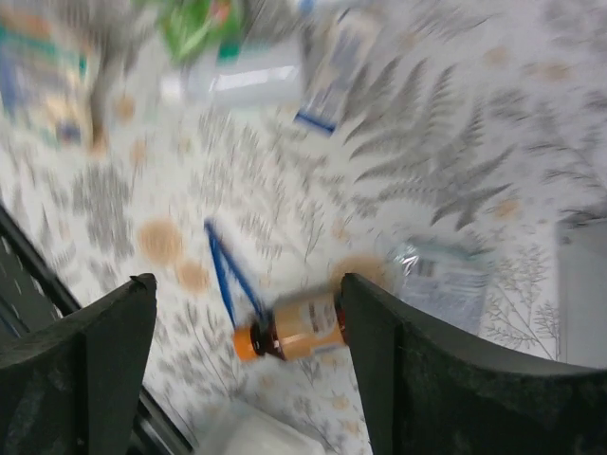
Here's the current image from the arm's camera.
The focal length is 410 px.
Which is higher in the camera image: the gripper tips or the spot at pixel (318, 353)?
the gripper tips
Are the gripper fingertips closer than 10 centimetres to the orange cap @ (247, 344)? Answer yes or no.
no
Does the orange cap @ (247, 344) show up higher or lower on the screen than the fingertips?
lower
